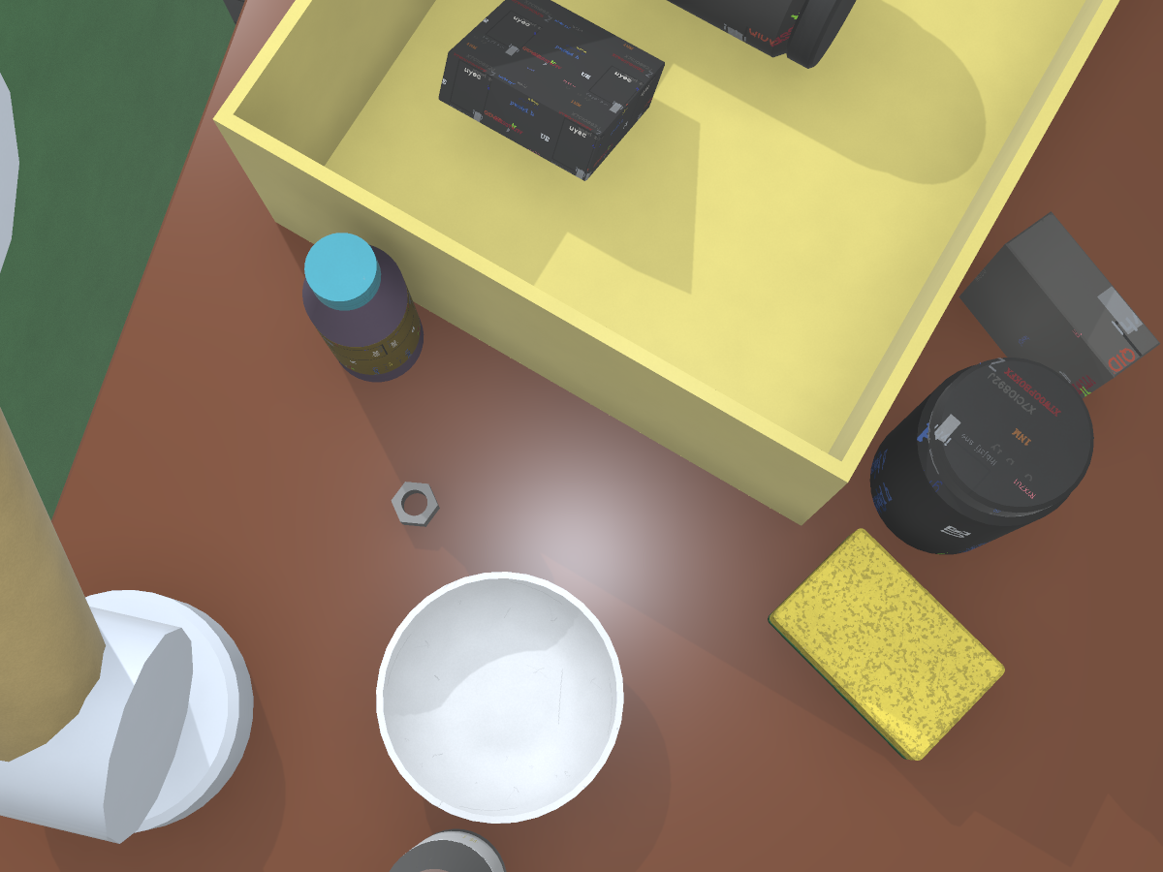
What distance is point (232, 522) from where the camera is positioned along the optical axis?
66.5 centimetres

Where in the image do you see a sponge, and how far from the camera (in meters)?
[886,645], 0.628 meters

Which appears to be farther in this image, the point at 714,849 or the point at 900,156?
the point at 900,156

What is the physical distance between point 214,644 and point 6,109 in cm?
34.7

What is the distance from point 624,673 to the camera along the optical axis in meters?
0.650

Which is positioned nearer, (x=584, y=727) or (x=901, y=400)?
(x=584, y=727)

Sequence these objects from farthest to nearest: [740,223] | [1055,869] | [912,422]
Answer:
[740,223] → [1055,869] → [912,422]

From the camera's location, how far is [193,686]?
2.017 ft

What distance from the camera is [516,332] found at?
2.056 feet

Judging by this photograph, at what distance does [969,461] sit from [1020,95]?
252 millimetres

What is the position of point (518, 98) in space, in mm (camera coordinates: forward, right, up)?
(645, -29, 157)

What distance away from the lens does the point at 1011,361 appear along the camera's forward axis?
55.5cm

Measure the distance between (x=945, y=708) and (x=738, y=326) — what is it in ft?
0.671

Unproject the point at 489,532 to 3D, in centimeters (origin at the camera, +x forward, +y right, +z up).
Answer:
(66.4, -4.4, -4.6)

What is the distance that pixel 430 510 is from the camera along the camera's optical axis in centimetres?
65.6

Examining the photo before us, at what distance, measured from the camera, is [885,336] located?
680 millimetres

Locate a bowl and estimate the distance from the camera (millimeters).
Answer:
(499, 698), 644 millimeters

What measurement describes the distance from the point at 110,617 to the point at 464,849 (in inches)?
6.60

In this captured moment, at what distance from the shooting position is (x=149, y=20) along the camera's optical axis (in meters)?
1.310
